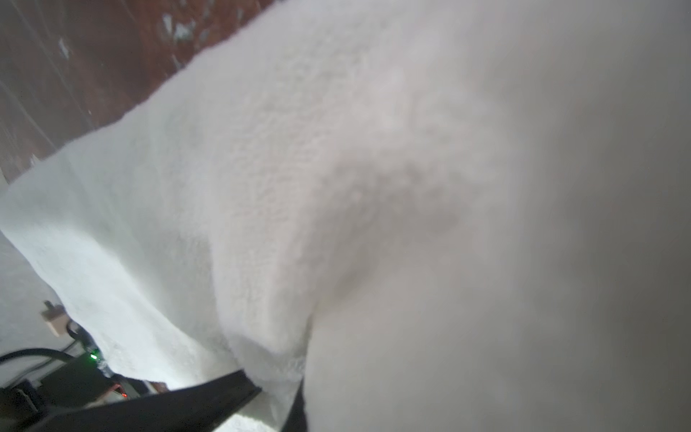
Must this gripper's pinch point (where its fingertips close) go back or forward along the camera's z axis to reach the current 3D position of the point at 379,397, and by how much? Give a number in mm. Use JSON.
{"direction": "back", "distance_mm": 30}

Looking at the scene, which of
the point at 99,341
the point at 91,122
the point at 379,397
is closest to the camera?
the point at 379,397

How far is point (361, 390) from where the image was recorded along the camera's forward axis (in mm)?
67

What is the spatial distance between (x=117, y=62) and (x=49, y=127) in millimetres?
150

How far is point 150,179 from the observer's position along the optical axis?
10.6cm

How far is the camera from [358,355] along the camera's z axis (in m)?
0.070

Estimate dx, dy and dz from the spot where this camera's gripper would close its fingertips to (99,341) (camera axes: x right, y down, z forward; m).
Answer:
(-0.179, 0.037, 0.090)

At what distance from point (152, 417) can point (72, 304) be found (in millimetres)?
167

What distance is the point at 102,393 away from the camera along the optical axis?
0.337 metres

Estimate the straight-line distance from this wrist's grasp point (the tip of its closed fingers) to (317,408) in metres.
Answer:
0.030

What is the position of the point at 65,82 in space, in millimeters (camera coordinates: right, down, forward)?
(-175, -81, 156)

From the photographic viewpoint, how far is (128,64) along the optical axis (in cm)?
11.4

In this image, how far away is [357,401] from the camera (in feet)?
0.215

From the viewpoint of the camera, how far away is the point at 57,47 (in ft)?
0.482

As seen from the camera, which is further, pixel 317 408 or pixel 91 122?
pixel 91 122

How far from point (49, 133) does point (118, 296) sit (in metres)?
0.163

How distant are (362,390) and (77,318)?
243 mm

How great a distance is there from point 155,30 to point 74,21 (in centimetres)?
7.6

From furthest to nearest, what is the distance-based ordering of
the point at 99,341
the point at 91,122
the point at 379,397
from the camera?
the point at 99,341
the point at 91,122
the point at 379,397

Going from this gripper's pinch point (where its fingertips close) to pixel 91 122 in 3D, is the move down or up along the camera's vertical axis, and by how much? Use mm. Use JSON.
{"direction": "up", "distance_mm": 107}

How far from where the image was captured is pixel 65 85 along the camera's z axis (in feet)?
0.516

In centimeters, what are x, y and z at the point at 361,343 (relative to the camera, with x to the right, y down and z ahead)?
(0.7, 3.4, 7.0)

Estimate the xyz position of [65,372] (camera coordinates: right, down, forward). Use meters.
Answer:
(-0.355, 0.190, 0.317)

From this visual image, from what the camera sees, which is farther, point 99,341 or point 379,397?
point 99,341

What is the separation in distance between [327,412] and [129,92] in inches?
6.16

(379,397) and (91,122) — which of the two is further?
(91,122)

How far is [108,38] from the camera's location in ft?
0.380
